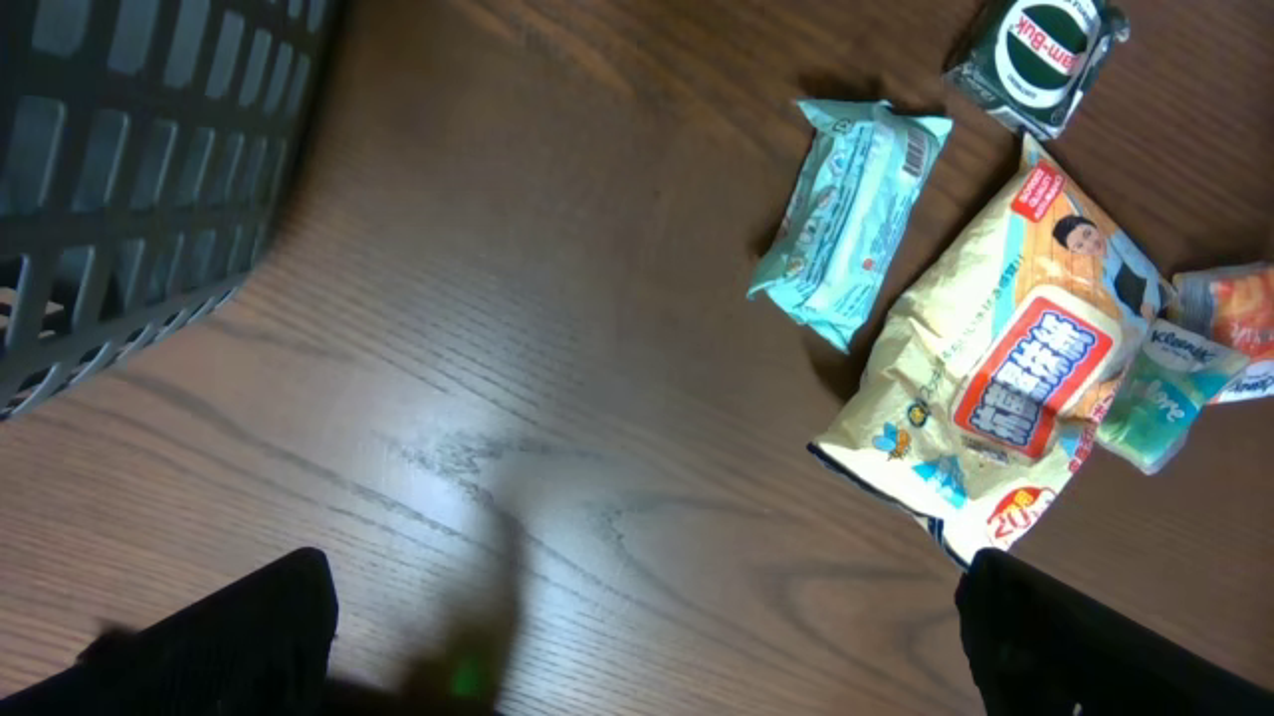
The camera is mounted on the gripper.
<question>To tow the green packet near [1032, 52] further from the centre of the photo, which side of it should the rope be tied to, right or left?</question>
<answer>Right</answer>
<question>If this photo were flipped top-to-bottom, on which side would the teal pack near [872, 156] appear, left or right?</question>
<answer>Right</answer>
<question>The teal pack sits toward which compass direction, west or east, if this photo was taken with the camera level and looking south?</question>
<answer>West</answer>
